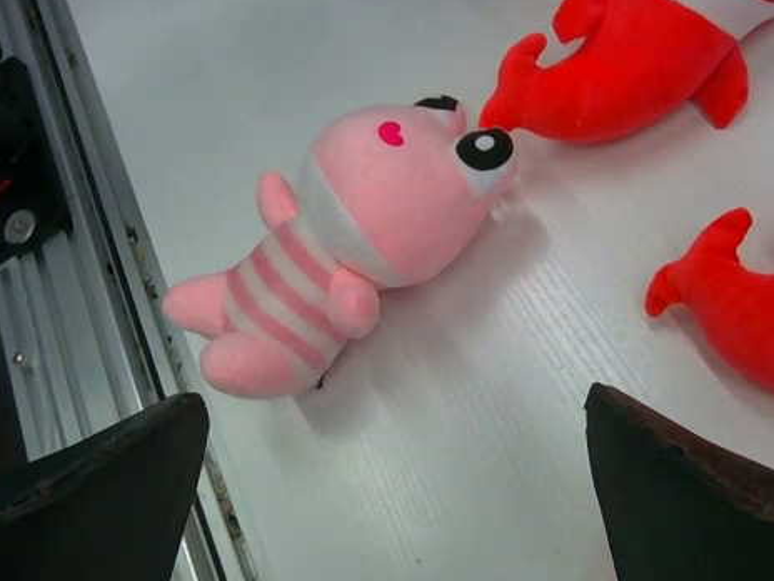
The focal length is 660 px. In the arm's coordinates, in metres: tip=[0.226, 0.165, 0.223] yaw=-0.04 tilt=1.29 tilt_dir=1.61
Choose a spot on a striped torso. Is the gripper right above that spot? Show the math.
Striped torso: pixel (277, 287)
Spot straight below the gripper: (521, 510)
Gap right in the image ≈ -0.106 m
Gap up in the image ≈ 0.107 m
Image right, in the arm's axes = (cos(yaw), sin(yaw)) = (cos(-0.04), sin(-0.04)) = (0.999, -0.040)
Image up, in the arm's axes = (-sin(yaw), cos(yaw)) = (0.040, 0.999)
Move = gap right * image right + gap up * image up = -0.106 * (0.999, -0.040) + 0.107 * (0.040, 0.999) = (-0.102, 0.111) m
Goal = tip + move = (0.226, 0.165) + (-0.102, 0.111) = (0.124, 0.276) m
Distance to move = sqrt((-0.102)^2 + 0.111^2) = 0.151 m
Lined up (within 0.02 m)? 0.151 >= 0.02, so no
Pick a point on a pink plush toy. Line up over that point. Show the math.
Pink plush toy: pixel (397, 187)
Spot straight below the gripper: (521, 510)
Gap right in the image ≈ -0.036 m
Gap up in the image ≈ 0.138 m
Image right, in the arm's axes = (cos(yaw), sin(yaw)) = (cos(-0.04), sin(-0.04)) = (0.999, -0.040)
Image up, in the arm's axes = (-sin(yaw), cos(yaw)) = (0.040, 0.999)
Move = gap right * image right + gap up * image up = -0.036 * (0.999, -0.040) + 0.138 * (0.040, 0.999) = (-0.030, 0.139) m
Goal = tip + move = (0.226, 0.165) + (-0.030, 0.139) = (0.196, 0.304) m
Distance to move = sqrt((-0.030)^2 + 0.139^2) = 0.142 m
Lined up before moving (within 0.02 m)? 0.142 >= 0.02, so no
